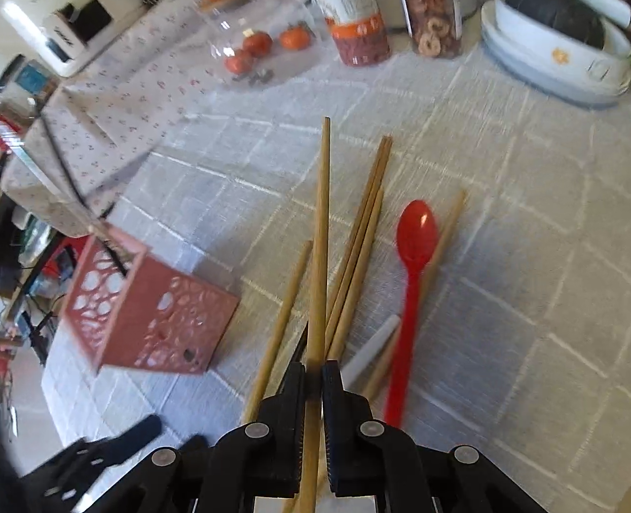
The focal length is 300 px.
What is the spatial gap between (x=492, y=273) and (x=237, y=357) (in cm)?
18.6

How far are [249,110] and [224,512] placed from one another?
1.151 ft

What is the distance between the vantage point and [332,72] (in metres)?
0.292

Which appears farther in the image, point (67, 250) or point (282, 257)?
point (67, 250)

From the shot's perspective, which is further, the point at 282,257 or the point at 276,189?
the point at 276,189

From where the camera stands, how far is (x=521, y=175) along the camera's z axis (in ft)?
0.605

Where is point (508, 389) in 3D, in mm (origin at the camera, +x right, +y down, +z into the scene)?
(115, 75, 141)

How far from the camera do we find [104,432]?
227 millimetres

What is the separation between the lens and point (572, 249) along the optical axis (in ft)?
0.504

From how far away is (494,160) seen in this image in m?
0.196

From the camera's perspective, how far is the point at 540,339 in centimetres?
14.4

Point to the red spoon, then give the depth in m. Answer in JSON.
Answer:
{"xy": [412, 262], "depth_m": 0.183}

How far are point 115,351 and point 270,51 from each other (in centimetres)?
39.3

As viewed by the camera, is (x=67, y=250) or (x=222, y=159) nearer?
(x=222, y=159)

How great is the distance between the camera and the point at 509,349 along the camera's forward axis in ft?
0.492

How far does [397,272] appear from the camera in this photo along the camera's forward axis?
192 mm

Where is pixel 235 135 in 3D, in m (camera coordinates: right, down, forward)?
(-0.085, -0.132, 0.302)

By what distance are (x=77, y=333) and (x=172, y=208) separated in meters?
0.179
